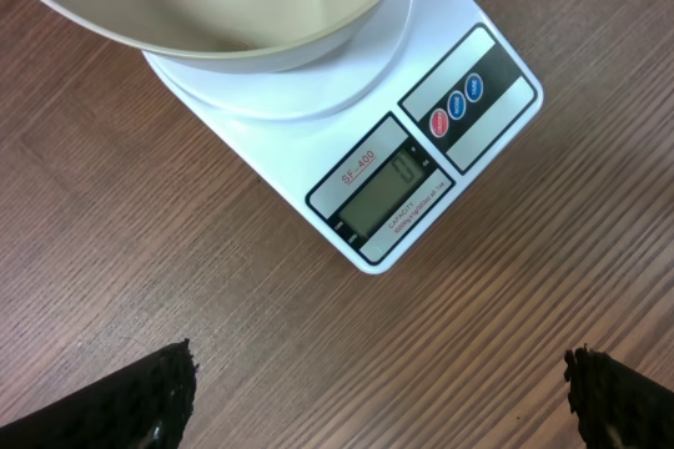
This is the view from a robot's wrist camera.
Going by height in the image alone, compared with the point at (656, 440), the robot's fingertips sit higher.
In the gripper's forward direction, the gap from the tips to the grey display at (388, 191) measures 140 millimeters.
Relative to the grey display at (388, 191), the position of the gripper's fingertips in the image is lower.
